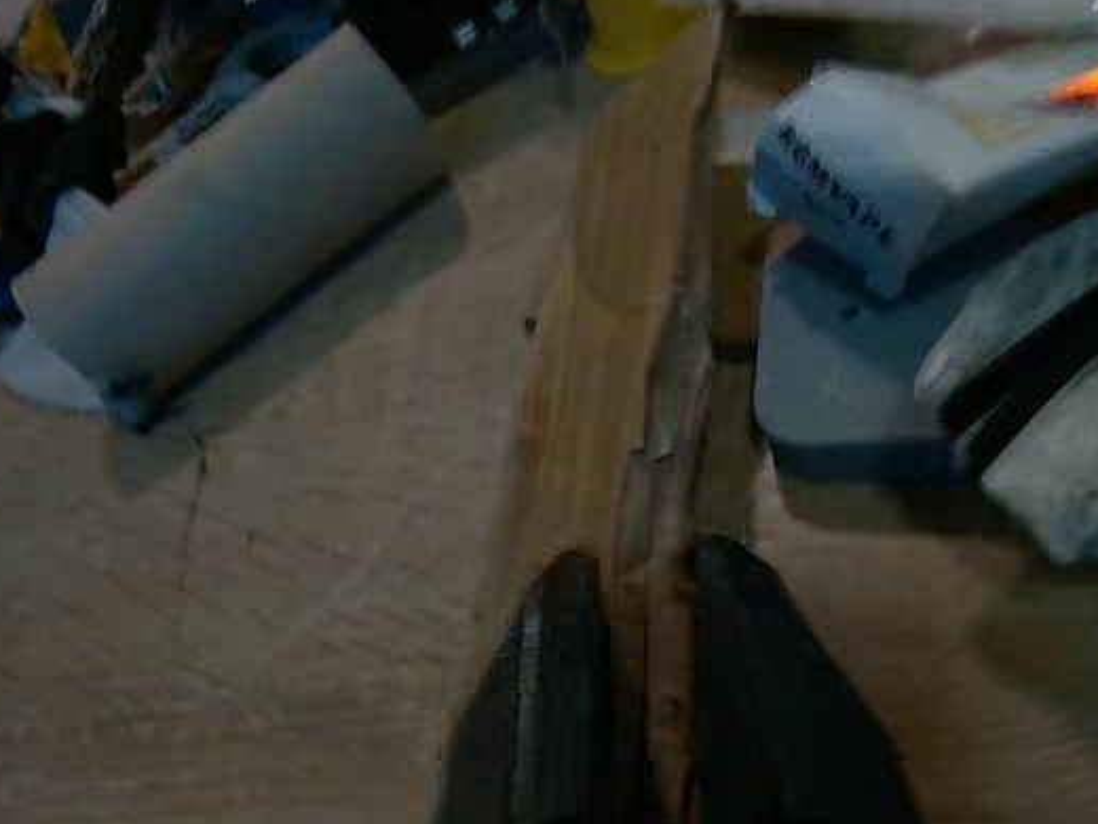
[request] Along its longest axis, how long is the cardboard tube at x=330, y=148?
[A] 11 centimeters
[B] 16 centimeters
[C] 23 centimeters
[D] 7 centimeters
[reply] A
